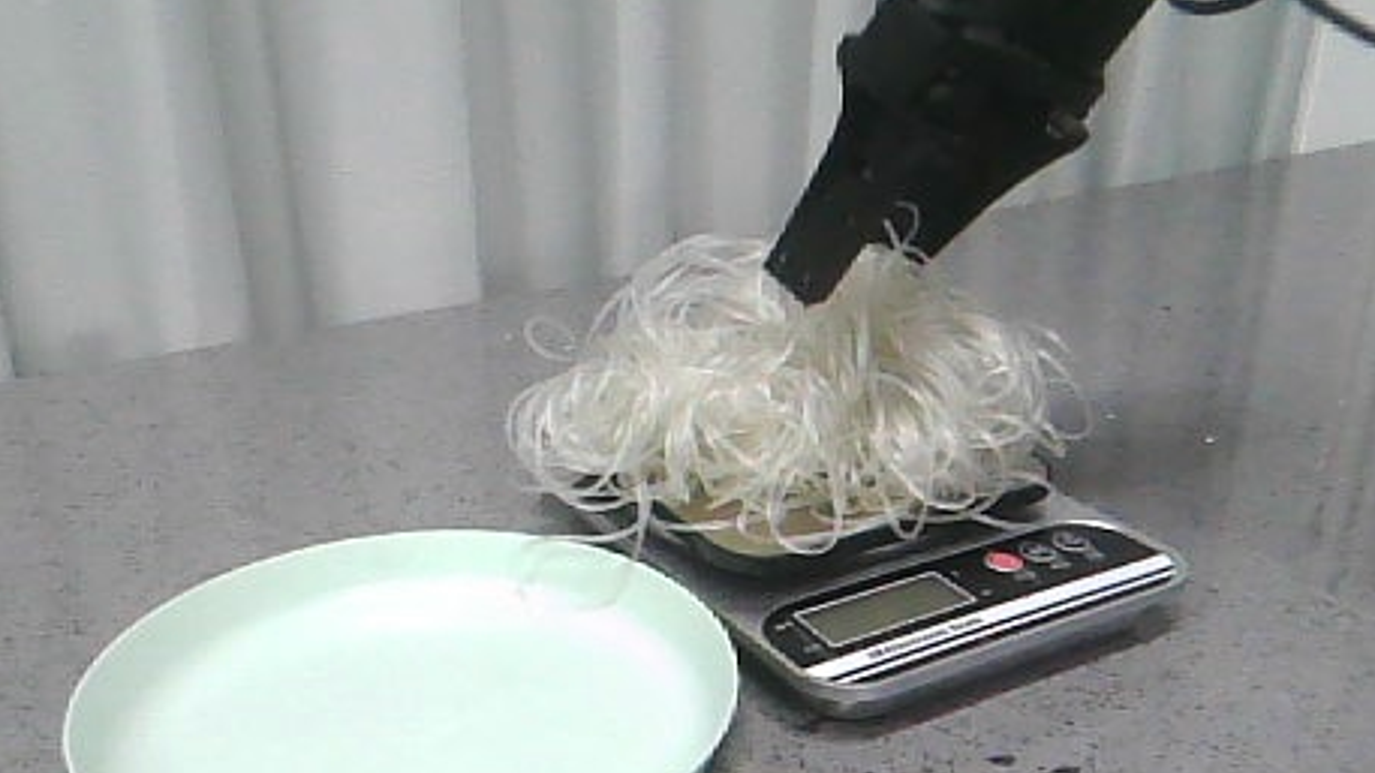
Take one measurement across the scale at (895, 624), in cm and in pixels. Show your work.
True size ≈ 14.4 cm
Edges: (730, 625), (1179, 583)
Apparent size = √((1179 − 730)² + (625 − 583)²) = 451 px
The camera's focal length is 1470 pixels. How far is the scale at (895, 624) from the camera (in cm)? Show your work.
Depth = focal length × true size / apparent size = 1470 × 14.4 / 451 = 46.9 cm
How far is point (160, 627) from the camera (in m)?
0.448
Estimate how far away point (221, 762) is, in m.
0.409
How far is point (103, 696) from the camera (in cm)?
41.6
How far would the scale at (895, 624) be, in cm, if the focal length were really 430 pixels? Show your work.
Depth = focal length × true size / apparent size = 430 × 14.4 / 451 = 13.7 cm
